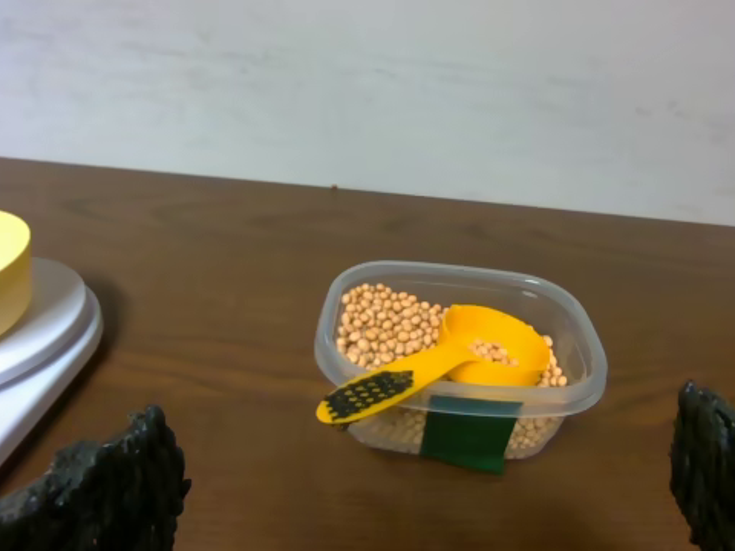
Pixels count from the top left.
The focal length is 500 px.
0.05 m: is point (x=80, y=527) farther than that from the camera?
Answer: yes
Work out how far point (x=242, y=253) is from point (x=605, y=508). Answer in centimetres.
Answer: about 35.6 cm
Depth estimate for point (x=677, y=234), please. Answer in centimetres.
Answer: about 57.1 cm
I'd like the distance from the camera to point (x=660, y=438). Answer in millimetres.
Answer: about 308 mm
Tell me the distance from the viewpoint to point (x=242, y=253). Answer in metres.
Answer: about 0.472 m
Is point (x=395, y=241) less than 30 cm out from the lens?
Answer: no
